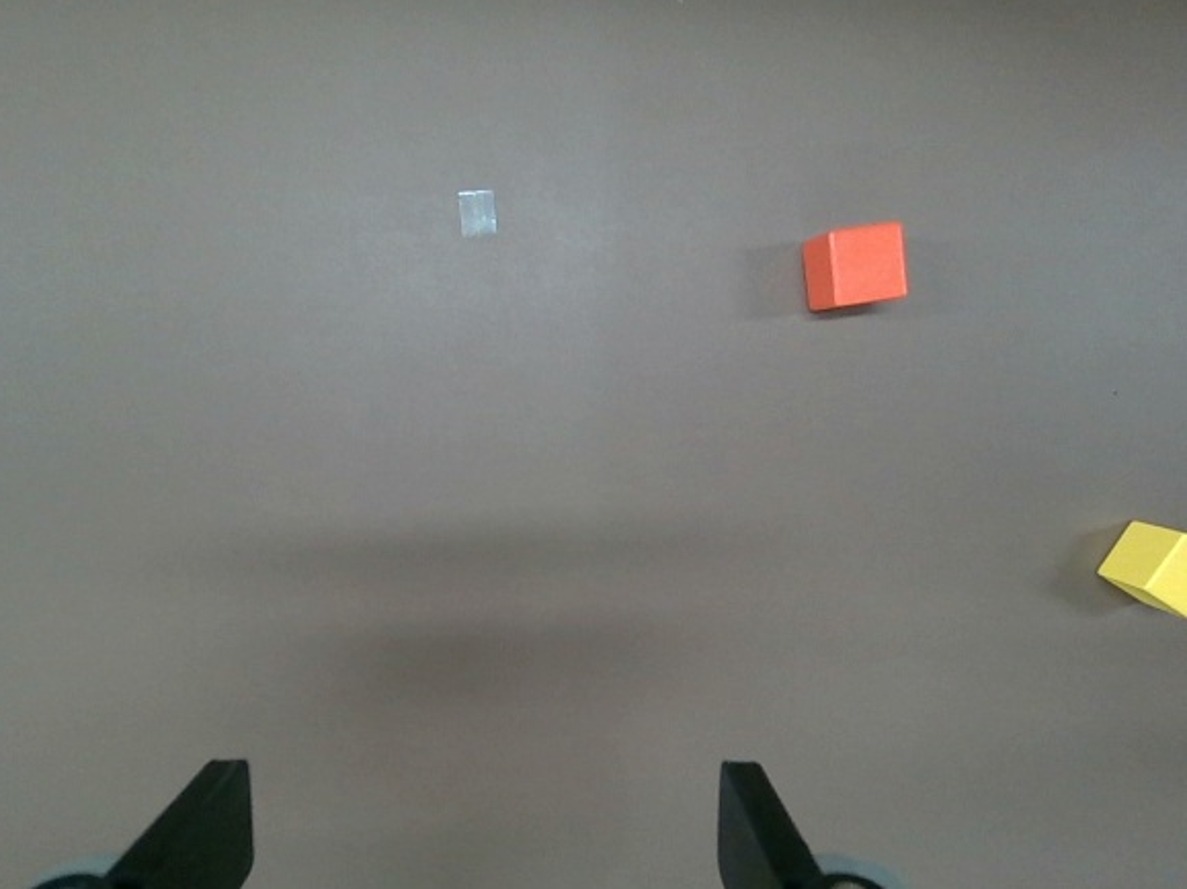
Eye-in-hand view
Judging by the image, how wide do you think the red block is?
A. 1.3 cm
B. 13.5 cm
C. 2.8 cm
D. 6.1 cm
D.
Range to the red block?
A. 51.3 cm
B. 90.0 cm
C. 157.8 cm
A.
